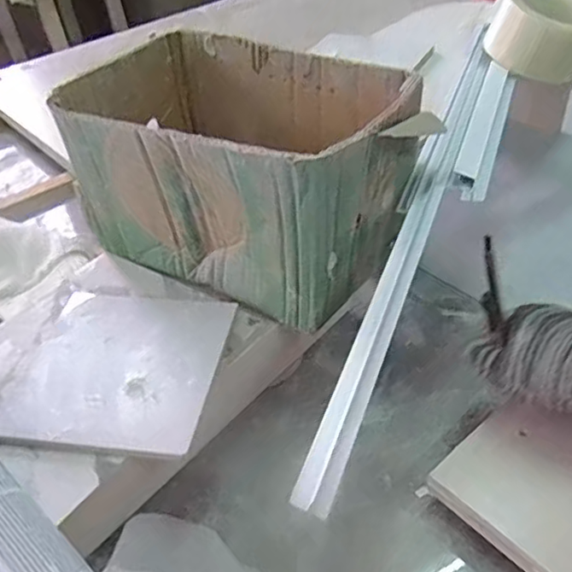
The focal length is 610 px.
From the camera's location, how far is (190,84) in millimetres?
623

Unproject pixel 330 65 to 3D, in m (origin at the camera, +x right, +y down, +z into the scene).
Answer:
(0.039, -0.190, 0.525)

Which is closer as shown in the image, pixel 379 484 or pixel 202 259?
pixel 379 484

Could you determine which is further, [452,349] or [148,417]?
[452,349]

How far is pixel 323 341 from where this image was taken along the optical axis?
589 mm

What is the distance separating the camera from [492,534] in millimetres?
404

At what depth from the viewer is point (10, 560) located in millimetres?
326

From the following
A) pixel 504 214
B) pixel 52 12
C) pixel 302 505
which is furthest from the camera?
pixel 52 12

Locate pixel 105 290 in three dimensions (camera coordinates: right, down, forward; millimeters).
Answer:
(-161, 4, 544)

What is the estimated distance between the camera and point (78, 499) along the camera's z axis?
39.1cm

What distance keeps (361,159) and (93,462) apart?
10.98 inches

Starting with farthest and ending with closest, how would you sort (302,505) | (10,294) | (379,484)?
(10,294) → (379,484) → (302,505)

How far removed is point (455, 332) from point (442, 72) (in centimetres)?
29.3

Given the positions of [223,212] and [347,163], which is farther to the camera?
[223,212]

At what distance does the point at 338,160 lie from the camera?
405mm

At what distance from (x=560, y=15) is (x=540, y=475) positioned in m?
0.454

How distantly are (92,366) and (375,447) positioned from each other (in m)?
0.231

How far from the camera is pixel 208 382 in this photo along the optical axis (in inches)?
17.85

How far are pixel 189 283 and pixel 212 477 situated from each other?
170 mm

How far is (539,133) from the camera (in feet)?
2.785

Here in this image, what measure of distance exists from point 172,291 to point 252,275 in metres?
0.084

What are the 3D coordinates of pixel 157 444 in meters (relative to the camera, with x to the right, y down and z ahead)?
(-0.086, 0.106, 0.409)

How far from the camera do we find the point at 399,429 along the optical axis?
1.642 ft
